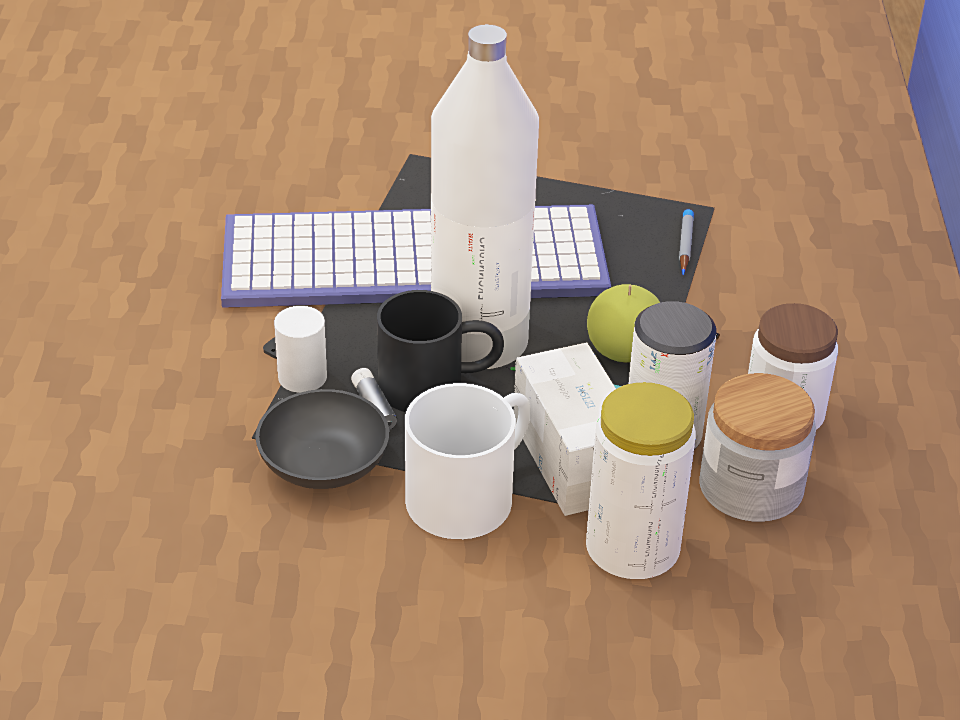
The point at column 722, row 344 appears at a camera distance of one hundred sixty-one centimetres.
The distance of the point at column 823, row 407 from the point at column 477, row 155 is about thirty-six centimetres.
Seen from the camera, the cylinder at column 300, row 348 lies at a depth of one hundred fifty-two centimetres.
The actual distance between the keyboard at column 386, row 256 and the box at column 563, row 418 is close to thirty-three centimetres.
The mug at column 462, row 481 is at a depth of one hundred thirty-eight centimetres.
